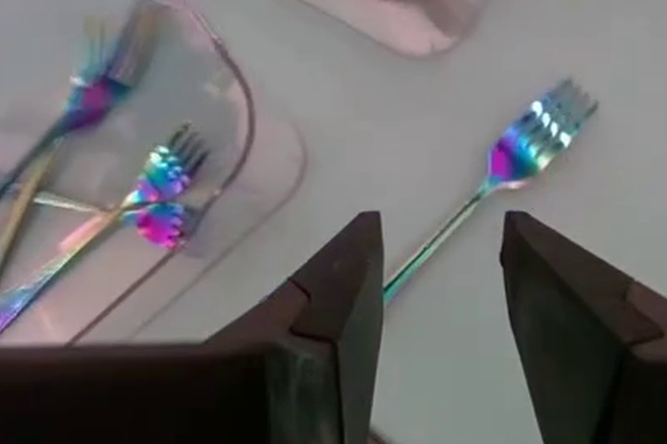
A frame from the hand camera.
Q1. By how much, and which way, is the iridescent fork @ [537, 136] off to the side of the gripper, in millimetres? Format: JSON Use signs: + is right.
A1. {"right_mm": 58}

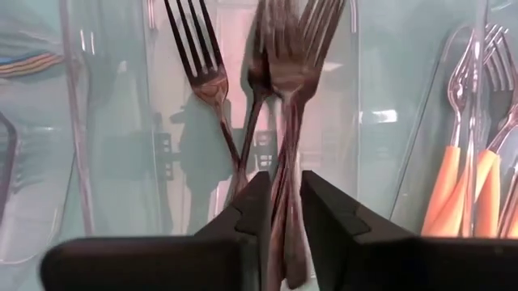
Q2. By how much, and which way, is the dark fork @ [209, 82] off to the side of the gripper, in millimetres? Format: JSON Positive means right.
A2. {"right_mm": -43}

